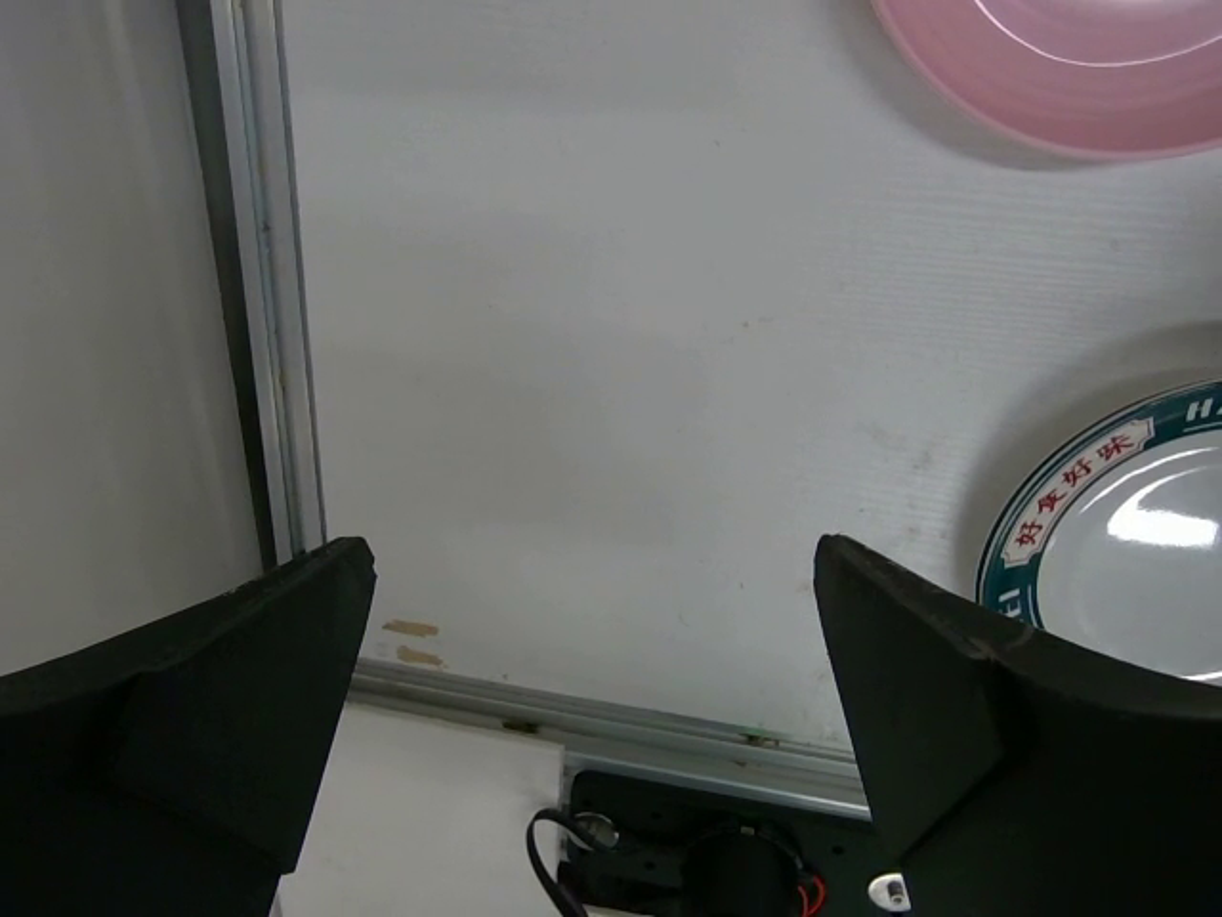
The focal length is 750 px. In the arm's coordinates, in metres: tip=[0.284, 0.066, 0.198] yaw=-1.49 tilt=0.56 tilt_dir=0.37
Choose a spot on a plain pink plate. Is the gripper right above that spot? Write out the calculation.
Plain pink plate: pixel (1079, 77)
Going straight down, the gripper lands at: (680, 358)
Error right in the picture ≈ 0.136 m
Error up in the picture ≈ 0.102 m
Picture right, in the arm's axes = (cos(yaw), sin(yaw)) = (cos(-1.49), sin(-1.49)) = (0.081, -0.997)
Picture up, in the arm's axes = (-sin(yaw), cos(yaw)) = (0.997, 0.081)
Move = error right × picture right + error up × picture up = 0.136 × (0.081, -0.997) + 0.102 × (0.997, 0.081) = (0.113, -0.127) m
Target = tip + move = (0.284, 0.066) + (0.113, -0.127) = (0.397, -0.061) m
Distance to move = √(0.113² + (-0.127)²) = 0.170 m
Lined up (within 0.02 m)? 0.170 ≥ 0.02, so no
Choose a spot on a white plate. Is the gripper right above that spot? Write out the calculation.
White plate: pixel (1104, 545)
Going straight down, the gripper lands at: (680, 358)
Error right in the picture ≈ 0.182 m
Error up in the picture ≈ -0.076 m
Picture right, in the arm's axes = (cos(yaw), sin(yaw)) = (cos(-1.49), sin(-1.49)) = (0.081, -0.997)
Picture up, in the arm's axes = (-sin(yaw), cos(yaw)) = (0.997, 0.081)
Move = error right × picture right + error up × picture up = 0.182 × (0.081, -0.997) + (-0.076) × (0.997, 0.081) = (-0.061, -0.188) m
Target = tip + move = (0.284, 0.066) + (-0.061, -0.188) = (0.223, -0.122) m
Distance to move = √((-0.061)² + (-0.188)²) = 0.198 m
Lined up (within 0.02 m)? 0.198 ≥ 0.02, so no
